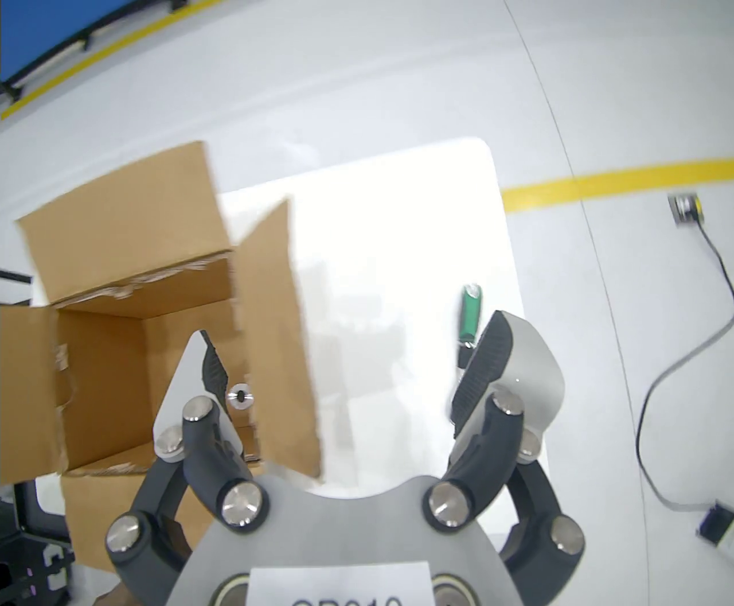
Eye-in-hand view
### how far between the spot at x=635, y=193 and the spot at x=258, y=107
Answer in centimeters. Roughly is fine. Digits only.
166

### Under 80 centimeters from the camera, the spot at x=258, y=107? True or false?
False

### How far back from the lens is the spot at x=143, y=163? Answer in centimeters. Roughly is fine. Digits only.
30

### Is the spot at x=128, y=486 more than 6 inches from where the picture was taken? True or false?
True

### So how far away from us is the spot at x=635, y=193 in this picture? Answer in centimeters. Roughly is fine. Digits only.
95

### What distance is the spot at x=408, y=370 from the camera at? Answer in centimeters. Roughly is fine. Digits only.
42

